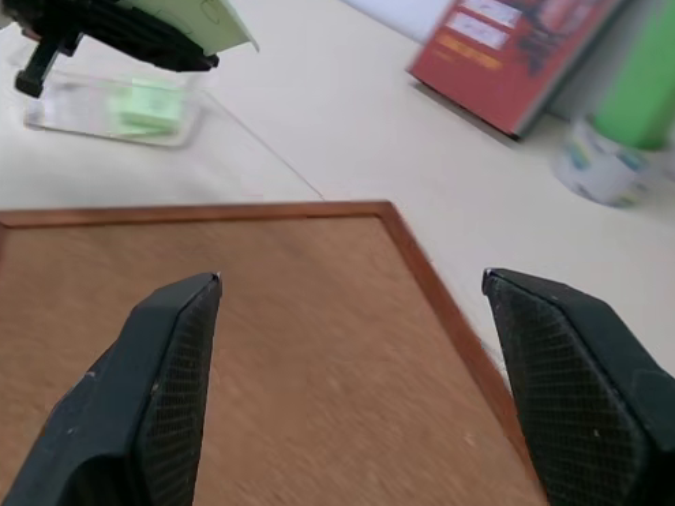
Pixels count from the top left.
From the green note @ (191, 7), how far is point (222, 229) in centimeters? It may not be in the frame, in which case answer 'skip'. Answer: 14.7 cm.
